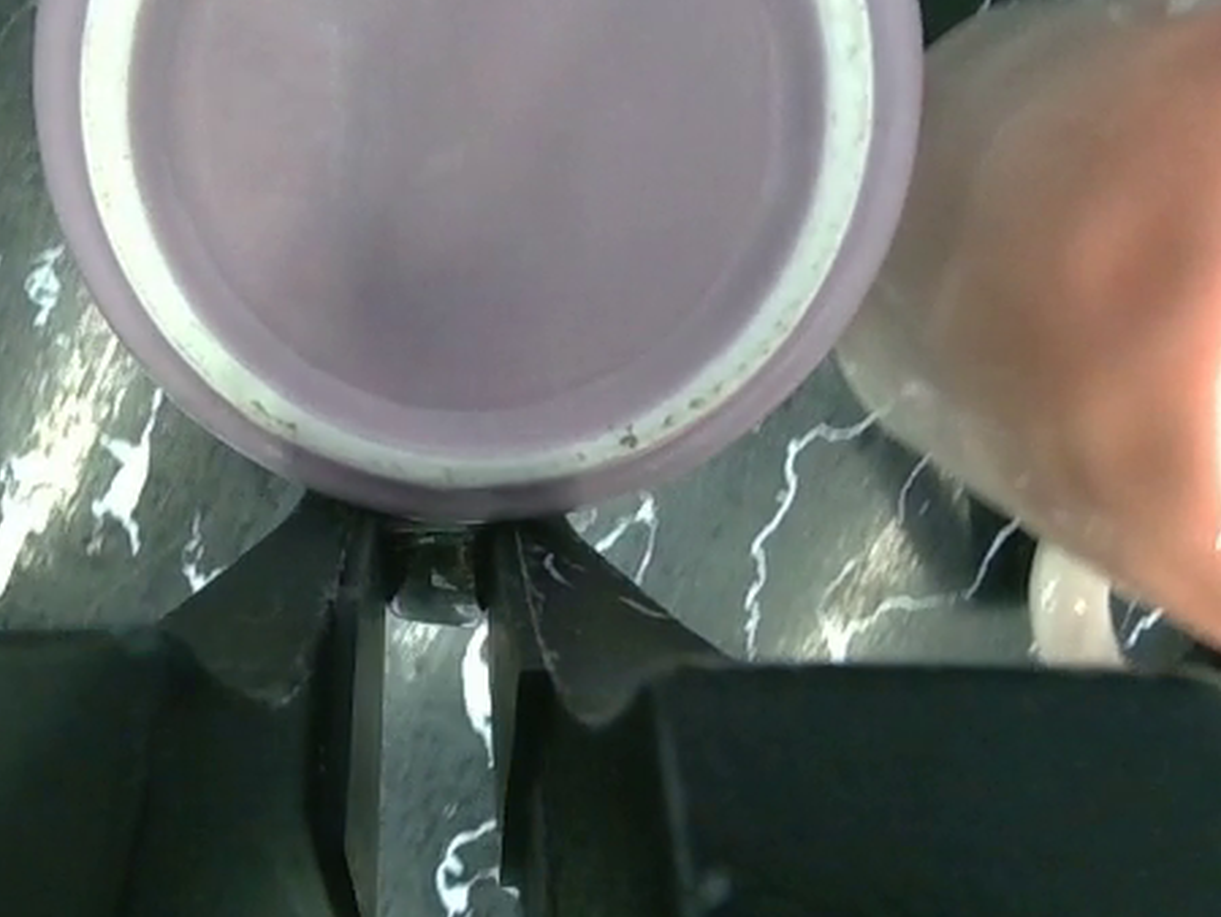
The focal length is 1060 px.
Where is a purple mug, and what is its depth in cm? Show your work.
Location: (470, 82)
Endpoints: (36, 97), (918, 97)
Size in the image = 918 − 36 = 882 px
Physical size ≈ 7.7 cm
Depth = focal length × physical size / size in the image = 1060 × 7.7 / 882 = 9.3 cm
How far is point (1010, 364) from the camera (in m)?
0.128
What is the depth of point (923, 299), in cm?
14.8
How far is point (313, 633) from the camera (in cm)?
8.1
